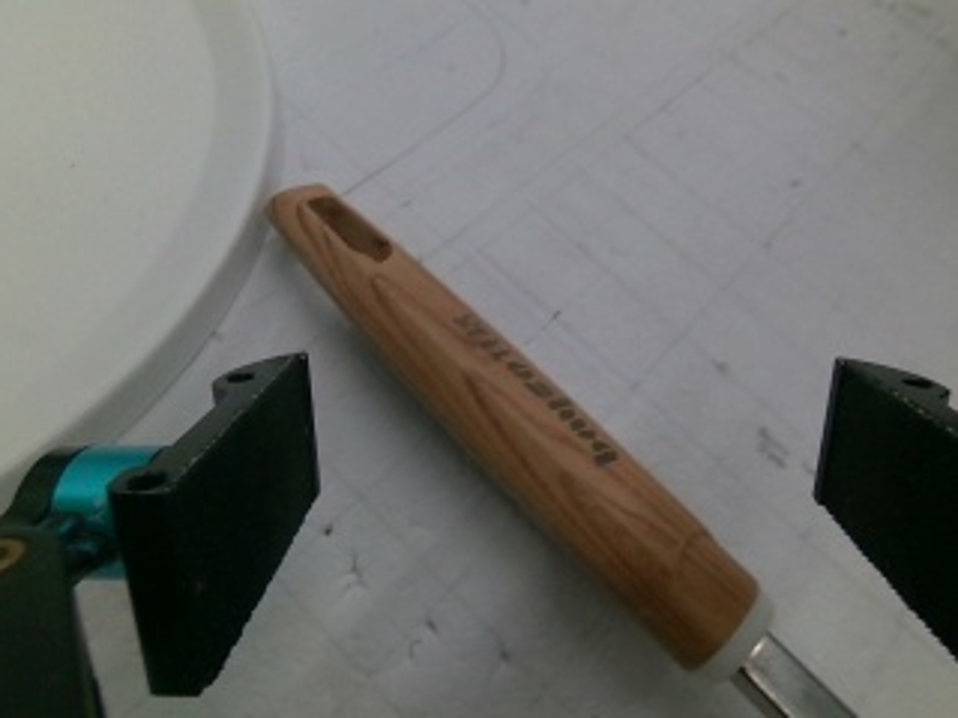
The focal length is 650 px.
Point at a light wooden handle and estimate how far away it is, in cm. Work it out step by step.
Location: (528, 435)
Edges: (280, 191), (749, 650)
Size in pixels = √((749 - 280)² + (650 - 191)²) = 656 px
True size ≈ 12.3 cm
Distance = focal length · true size / size in pixels = 650 · 12.3 / 656 = 12.2 cm
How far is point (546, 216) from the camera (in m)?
0.163
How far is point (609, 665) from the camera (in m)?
0.119
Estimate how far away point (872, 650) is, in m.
0.129
